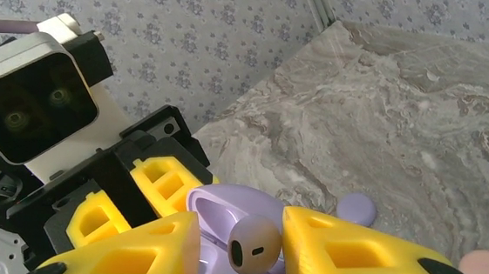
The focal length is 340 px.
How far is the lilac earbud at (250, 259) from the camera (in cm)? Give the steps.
True size ≈ 1.2 cm
Endpoints: (229, 259), (276, 259)
Size in the image = 276 − 229 = 47 px
Depth = focal length × true size / size in the image = 340 × 1.2 / 47 = 8.7 cm
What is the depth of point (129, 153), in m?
0.162
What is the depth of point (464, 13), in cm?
60.1
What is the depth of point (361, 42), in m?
0.757
